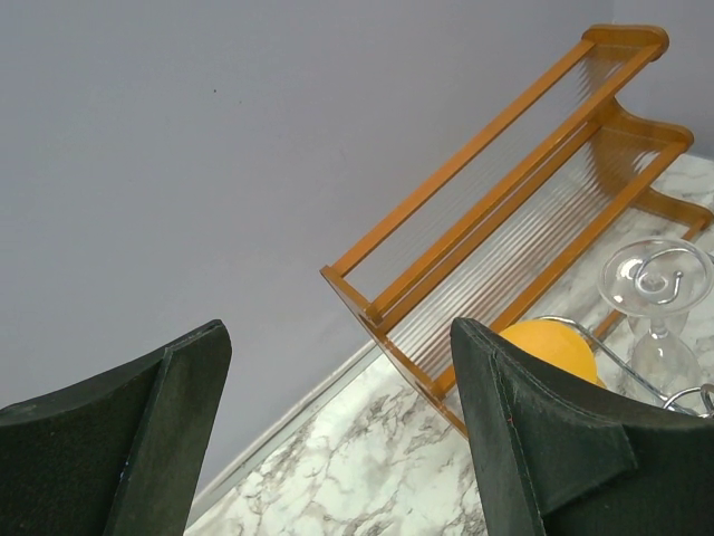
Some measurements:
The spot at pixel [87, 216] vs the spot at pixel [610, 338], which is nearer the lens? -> The spot at pixel [87, 216], it seems.
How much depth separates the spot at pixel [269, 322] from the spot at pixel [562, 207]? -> 10.7 cm more distance.
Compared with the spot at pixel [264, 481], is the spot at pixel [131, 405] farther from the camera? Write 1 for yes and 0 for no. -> 0
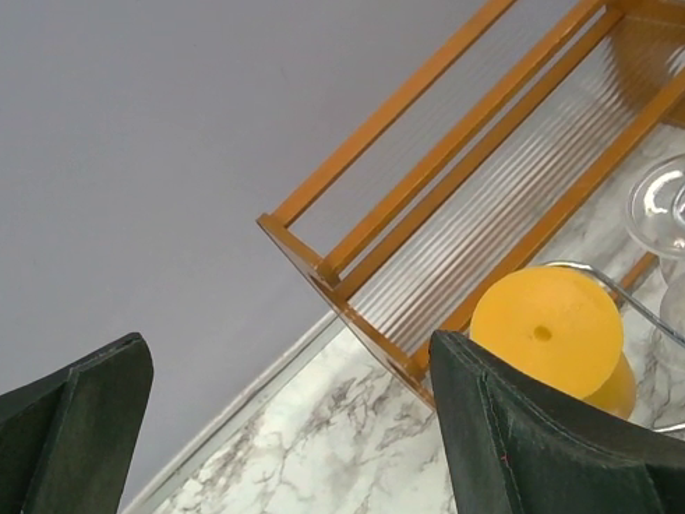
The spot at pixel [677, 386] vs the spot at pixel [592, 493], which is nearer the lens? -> The spot at pixel [592, 493], it seems.
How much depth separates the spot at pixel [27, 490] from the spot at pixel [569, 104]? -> 73.1 cm more distance.
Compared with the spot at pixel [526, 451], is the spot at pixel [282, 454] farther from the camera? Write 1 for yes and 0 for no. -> 1
